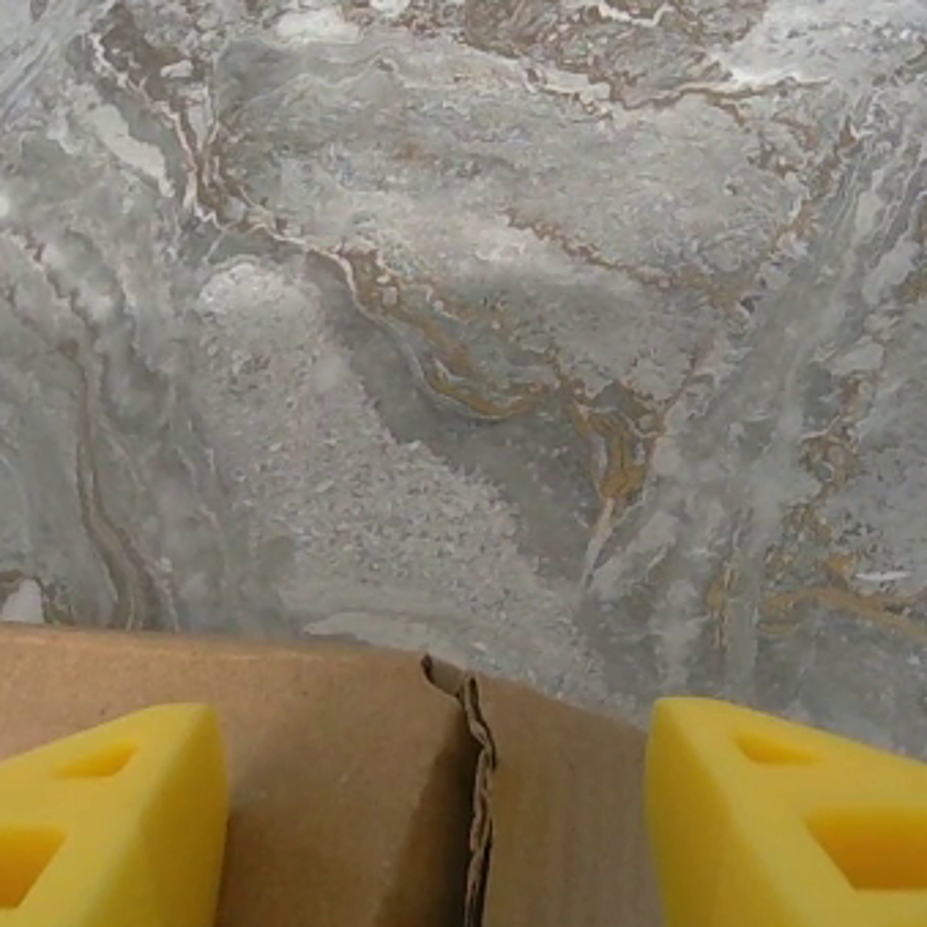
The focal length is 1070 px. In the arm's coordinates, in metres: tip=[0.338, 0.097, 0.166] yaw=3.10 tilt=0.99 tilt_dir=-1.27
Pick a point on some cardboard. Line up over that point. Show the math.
Cardboard: pixel (438, 843)
Going straight down, the gripper lands at: (444, 756)
Error right in the image ≈ -0.002 m
Error up in the image ≈ -0.007 m
Image right, in the arm's axes = (cos(yaw), sin(yaw)) = (cos(3.10), sin(3.10)) = (-0.999, 0.042)
Image up, in the arm's axes = (-sin(yaw), cos(yaw)) = (-0.042, -0.999)
Move = error right * image right + error up * image up = -0.002 * (-0.999, 0.042) + (-0.007) * (-0.042, -0.999) = (0.002, 0.007) m
Goal = tip + move = (0.338, 0.097) + (0.002, 0.007) = (0.340, 0.104) m
Length of the move = sqrt(0.002^2 + 0.007^2) = 0.007 m
Lined up before the move (within 0.02 m)? 0.007 < 0.02, so yes
